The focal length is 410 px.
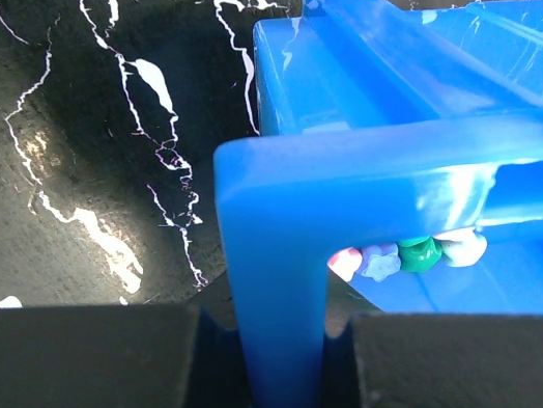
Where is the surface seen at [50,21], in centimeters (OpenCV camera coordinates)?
(-8.7, -7.2, 16.0)

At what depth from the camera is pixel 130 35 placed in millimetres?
172

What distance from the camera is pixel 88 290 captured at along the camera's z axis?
20.5cm

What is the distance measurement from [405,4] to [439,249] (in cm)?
13.4

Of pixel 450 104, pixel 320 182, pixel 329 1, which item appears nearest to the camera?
pixel 320 182

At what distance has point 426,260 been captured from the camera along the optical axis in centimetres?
19.6

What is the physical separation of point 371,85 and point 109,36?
0.129 meters

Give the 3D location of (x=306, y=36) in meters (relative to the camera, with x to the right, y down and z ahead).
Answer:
(0.011, -0.052, 0.123)

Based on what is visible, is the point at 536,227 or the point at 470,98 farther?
the point at 536,227

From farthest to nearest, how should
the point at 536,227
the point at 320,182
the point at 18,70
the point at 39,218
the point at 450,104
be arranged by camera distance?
the point at 536,227
the point at 39,218
the point at 18,70
the point at 450,104
the point at 320,182

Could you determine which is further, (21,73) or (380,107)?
(21,73)

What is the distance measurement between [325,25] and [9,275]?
0.174 m

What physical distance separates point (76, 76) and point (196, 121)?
5.4 cm

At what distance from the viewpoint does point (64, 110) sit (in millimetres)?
173

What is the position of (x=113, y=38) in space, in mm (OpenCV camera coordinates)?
(-66, -69, 170)

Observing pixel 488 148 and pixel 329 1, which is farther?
pixel 329 1

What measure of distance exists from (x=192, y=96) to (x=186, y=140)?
21 mm

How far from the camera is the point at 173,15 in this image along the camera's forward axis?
0.175m

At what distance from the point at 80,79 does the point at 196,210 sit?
0.080 metres

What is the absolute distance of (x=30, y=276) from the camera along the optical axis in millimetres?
192

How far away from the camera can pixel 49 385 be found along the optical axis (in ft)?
0.109

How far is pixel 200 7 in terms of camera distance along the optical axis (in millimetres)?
177

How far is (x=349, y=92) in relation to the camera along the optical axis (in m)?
0.090
